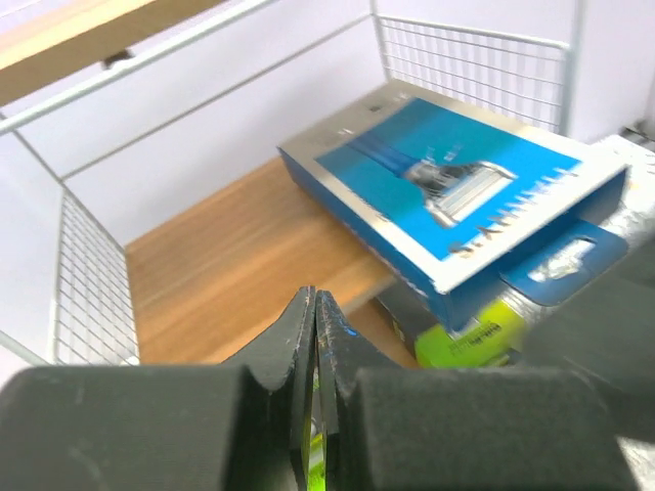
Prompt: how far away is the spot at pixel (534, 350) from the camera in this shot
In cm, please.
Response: 10 cm

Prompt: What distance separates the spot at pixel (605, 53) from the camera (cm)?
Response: 53 cm

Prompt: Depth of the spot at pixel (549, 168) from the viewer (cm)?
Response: 20 cm

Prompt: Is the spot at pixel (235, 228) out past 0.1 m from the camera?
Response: Yes

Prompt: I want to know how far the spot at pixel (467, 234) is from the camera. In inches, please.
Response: 7 in

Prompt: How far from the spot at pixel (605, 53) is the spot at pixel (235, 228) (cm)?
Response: 55 cm

